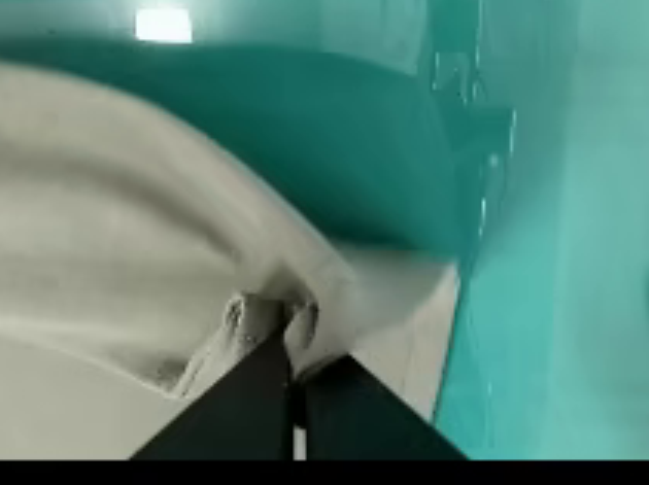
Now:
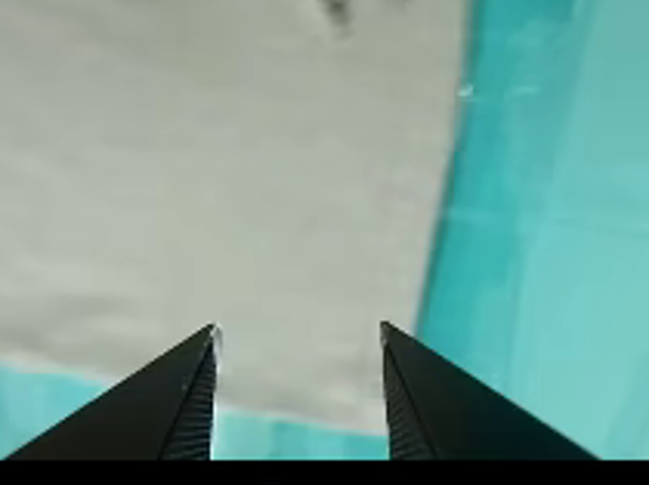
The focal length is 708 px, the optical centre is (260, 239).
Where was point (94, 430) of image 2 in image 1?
on the gripper
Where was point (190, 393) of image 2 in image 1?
on the gripper
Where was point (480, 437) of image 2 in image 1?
on the gripper
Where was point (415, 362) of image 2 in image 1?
on the gripper
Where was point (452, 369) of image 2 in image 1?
on the gripper
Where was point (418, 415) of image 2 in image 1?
on the gripper
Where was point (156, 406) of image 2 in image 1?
on the gripper
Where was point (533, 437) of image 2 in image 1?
on the gripper
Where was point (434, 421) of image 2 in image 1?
on the gripper
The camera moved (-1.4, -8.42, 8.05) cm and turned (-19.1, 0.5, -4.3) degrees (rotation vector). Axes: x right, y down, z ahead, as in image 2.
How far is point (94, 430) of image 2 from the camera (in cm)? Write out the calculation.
In image 1: it moves with the camera, so can't triangulate
Estimated depth ≈ 11.0 cm
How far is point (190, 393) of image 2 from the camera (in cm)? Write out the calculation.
In image 1: it moves with the camera, so can't triangulate
Estimated depth ≈ 13.2 cm
